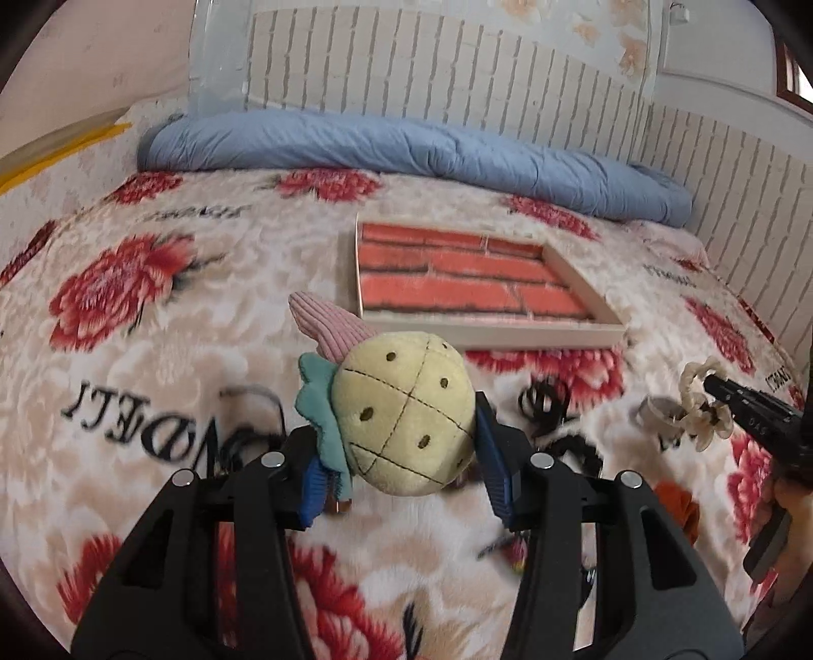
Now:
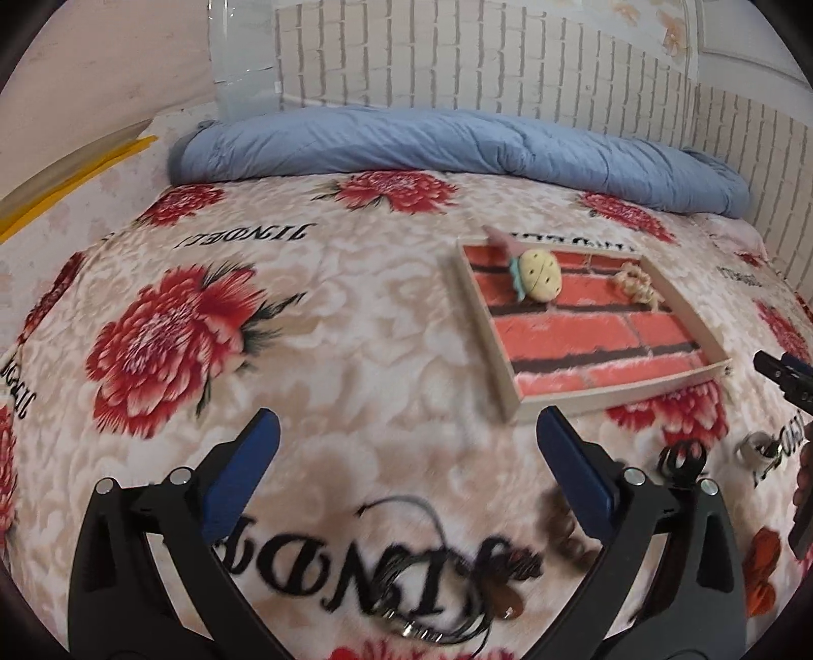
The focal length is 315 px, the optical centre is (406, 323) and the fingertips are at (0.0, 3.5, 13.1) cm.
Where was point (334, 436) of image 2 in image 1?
[221, 346]
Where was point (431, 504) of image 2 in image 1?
[279, 398]
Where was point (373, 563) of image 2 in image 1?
[225, 437]
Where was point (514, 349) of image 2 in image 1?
[383, 296]
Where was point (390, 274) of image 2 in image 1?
[298, 242]
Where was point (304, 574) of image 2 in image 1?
[173, 445]
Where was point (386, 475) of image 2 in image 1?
[251, 374]
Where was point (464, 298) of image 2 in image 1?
[349, 259]
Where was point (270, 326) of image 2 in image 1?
[195, 274]
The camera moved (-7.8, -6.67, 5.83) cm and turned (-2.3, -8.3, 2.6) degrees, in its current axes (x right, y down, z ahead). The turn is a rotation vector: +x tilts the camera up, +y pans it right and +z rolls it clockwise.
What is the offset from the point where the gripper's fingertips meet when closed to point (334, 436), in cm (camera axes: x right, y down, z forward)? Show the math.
Same point in image 1: (221, 346)
Lens distortion: noticeable, but triangulation still works here
With the camera's turn undone = (221, 346) rotated by (2.3, 8.3, -2.6) degrees = (279, 339)
Parallax in y = 339 - 436 = -97 px
Pixels from centre = 339 - 323 = 16 px
Depth = (focal length * move down - pixels from centre * move ahead) / parallax = (315 * (-6.67) - 16 * 5.83) / (-97) = (-2101.05 - 93.28) / (-97) = -2194.33 / (-97) = 22.6 cm
Right of the camera ≈ -5.5 cm
Down from the camera ≈ 8.7 cm
From the fingertips = (right, down, depth) - fingertips = (-5.5, 8.7, 22.6) - (0.0, 3.5, 13.1) = (-5.5, 5.2, 9.5) cm
Between the fingers? no
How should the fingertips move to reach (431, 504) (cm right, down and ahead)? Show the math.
Same point in image 1: (279, 398)
Lens distortion: too large to triangulate
Depth ≈ 18.2 cm
Right of the camera ≈ 1.7 cm
Down from the camera ≈ 12.0 cm
From the fingertips = (right, down, depth) - fingertips = (1.7, 12.0, 18.2) - (0.0, 3.5, 13.1) = (1.7, 8.5, 5.1) cm
Between the fingers? no
